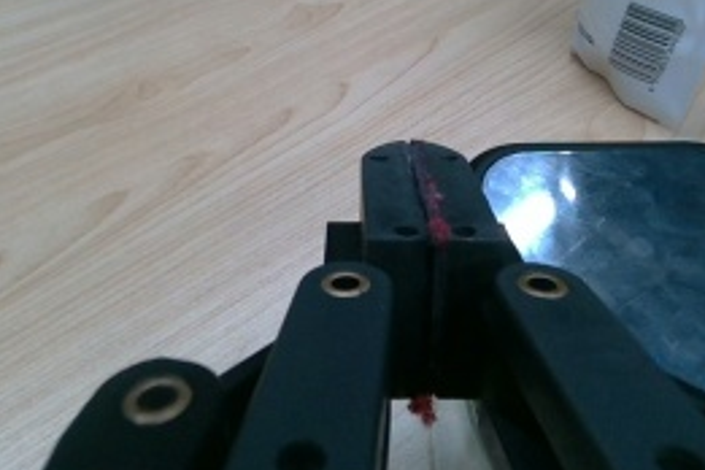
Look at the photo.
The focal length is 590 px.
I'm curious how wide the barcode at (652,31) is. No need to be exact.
2 centimeters
